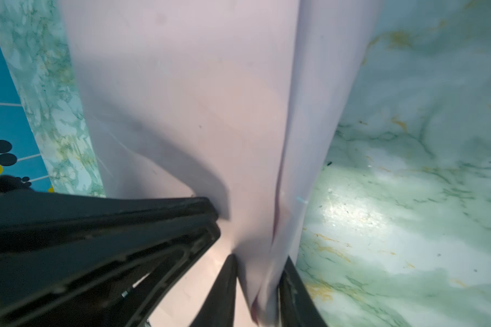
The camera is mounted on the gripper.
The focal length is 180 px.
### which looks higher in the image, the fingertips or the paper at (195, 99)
The paper at (195, 99) is higher in the image.

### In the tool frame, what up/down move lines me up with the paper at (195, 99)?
The TCP, moving up or down in the gripper's frame to center on the paper at (195, 99), needs to go 7.6 cm up.

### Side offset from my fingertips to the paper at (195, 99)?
The left/right displacement of the paper at (195, 99) relative to the tool tip is 2.2 cm to the left.

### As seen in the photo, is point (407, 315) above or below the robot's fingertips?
Point (407, 315) appears below the robot's fingertips in the photo.

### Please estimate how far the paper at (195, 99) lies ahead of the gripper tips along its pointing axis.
To be level with the paper at (195, 99), the gripper must still advance 0.8 cm.

